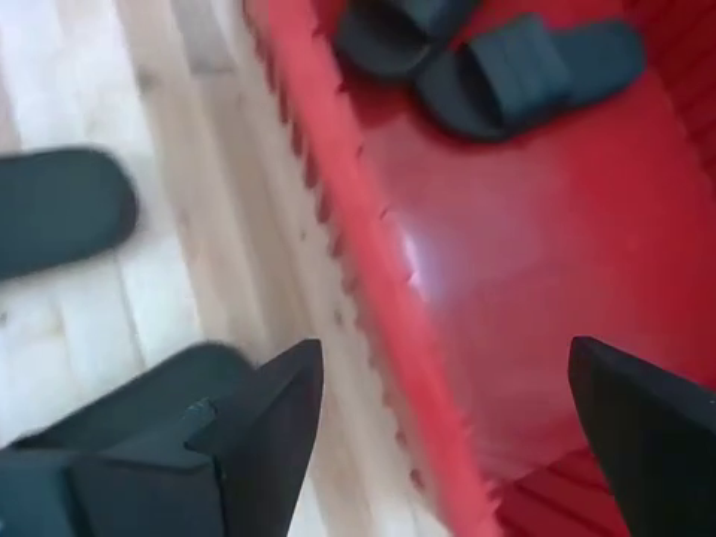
Measured from the camera, the point at x=369, y=179 is 208 mm away.
Seen from the camera, the point at x=552, y=512 lies at a depth of 305 mm.
The point at x=695, y=100 has a depth from the camera of 464 mm.
Ranking the point at x=654, y=84 and the point at x=300, y=240 by depth, the farther comes out as the point at x=654, y=84.
